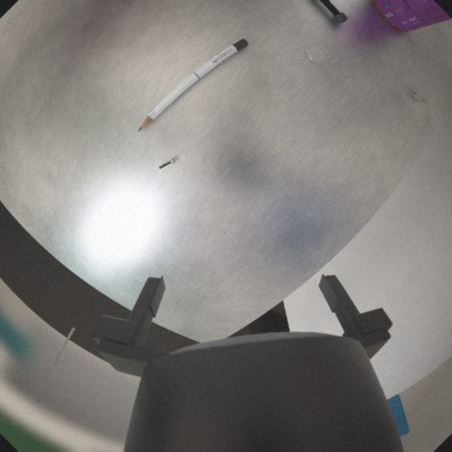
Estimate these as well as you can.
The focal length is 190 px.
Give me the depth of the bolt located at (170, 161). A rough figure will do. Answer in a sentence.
From where the picture was taken, the bolt located at (170, 161) is about 18cm away.
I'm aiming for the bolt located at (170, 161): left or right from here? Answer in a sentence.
To reach the bolt located at (170, 161), the hand has to go left.
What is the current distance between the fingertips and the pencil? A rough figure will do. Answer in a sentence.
Measured at the fingertips, my distance to the pencil is 18cm.
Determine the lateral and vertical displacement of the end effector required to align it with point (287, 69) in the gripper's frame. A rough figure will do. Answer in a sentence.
To point right at point (287, 69), I need to shift 5cm to the right and 15cm up.
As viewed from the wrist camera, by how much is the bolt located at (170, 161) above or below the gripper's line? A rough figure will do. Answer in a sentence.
The TCP, moving up or down in the tool frame to center on the bolt located at (170, 161), needs to go 5cm up.
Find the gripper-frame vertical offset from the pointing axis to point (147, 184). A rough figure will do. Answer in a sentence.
In the wrist camera image, the vertical offset of point (147, 184) from the gripper's pointing line is 3cm up.
